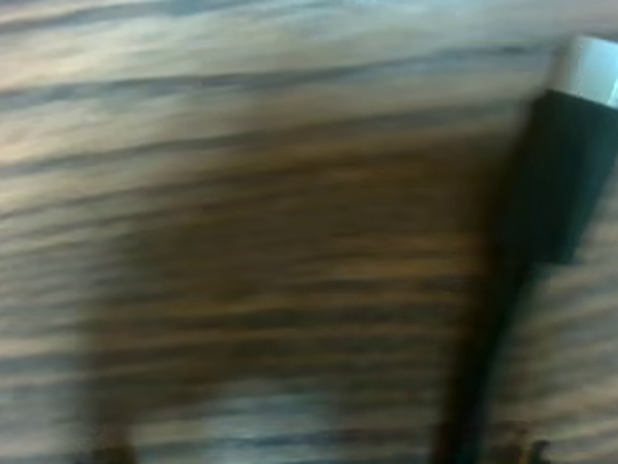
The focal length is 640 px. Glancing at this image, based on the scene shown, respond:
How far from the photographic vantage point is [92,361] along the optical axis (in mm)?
96

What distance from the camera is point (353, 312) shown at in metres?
0.09

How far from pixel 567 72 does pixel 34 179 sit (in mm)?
74

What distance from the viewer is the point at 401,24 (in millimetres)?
85

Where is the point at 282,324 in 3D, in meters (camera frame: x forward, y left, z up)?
(0.093, 0.004, -0.013)

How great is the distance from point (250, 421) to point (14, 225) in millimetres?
45

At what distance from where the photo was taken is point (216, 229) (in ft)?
0.30

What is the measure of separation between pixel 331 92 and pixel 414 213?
2.0 cm

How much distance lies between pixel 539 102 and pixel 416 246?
25 millimetres

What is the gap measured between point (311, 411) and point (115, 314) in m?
0.03

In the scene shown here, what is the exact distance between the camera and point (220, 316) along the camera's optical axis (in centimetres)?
9.4

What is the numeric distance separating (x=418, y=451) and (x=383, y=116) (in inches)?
1.95

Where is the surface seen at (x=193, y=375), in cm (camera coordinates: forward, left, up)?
(9.6, 1.7, -2.2)

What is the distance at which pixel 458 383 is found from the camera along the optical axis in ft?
0.30

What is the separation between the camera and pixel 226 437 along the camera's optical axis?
9.7 centimetres

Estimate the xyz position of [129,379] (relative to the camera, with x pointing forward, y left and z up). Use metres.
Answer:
(0.097, 0.027, -0.022)

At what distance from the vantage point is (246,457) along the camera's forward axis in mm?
97

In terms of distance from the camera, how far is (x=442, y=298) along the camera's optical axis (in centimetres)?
9.0
